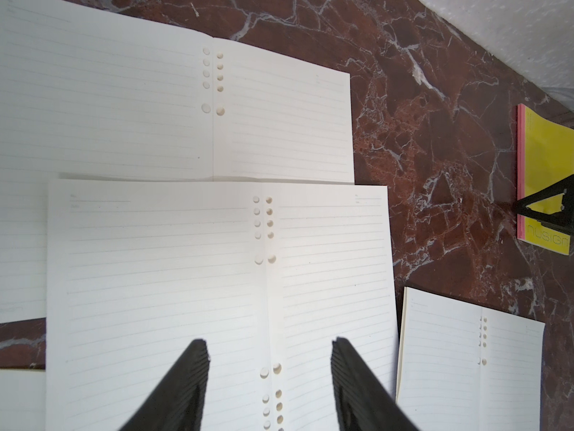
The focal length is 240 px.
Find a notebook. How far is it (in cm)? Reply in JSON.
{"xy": [253, 267], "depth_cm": 21.0}
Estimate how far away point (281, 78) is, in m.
0.234
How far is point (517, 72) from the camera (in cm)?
40.8
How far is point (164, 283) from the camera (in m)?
0.184
